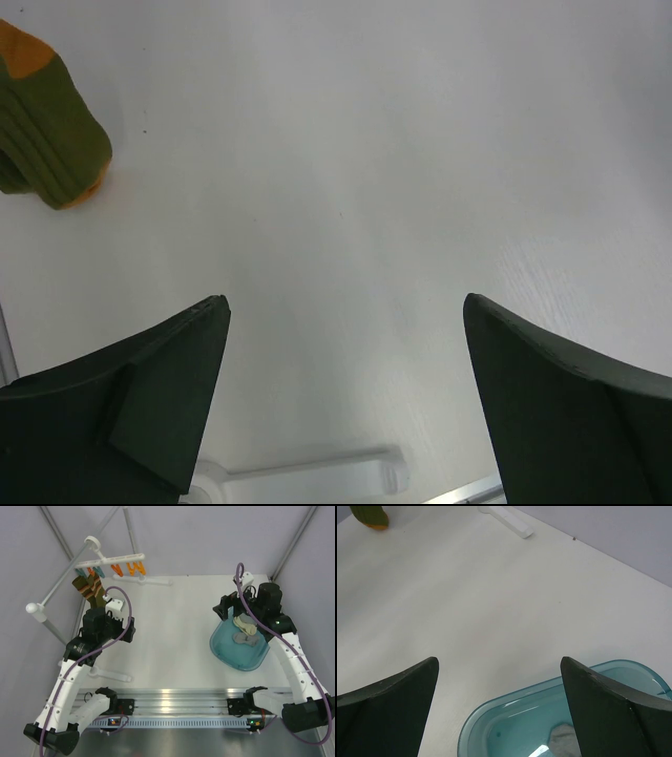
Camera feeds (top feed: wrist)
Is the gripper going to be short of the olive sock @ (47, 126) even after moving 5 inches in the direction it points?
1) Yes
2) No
1)
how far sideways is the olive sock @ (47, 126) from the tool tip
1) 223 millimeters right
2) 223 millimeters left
2)
